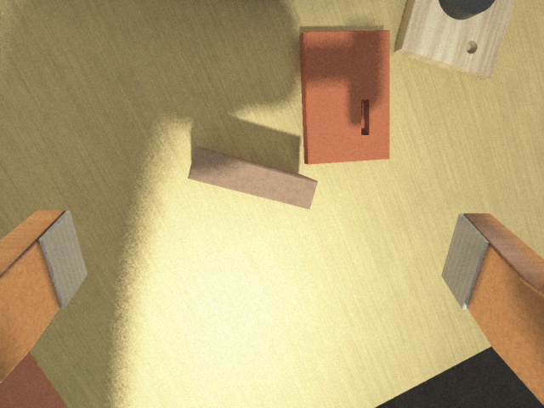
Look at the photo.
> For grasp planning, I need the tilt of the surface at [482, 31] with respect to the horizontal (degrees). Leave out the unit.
0
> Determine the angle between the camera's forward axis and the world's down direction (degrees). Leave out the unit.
13
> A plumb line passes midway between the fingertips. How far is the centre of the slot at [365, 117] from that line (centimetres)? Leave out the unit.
8
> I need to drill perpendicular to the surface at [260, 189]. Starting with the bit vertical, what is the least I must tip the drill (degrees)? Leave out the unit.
1
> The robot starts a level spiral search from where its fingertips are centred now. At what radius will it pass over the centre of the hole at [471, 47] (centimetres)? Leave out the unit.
15
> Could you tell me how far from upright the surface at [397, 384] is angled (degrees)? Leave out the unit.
90
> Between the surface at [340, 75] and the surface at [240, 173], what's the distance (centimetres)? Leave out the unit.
8
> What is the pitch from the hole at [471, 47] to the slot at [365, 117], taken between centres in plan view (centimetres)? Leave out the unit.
7
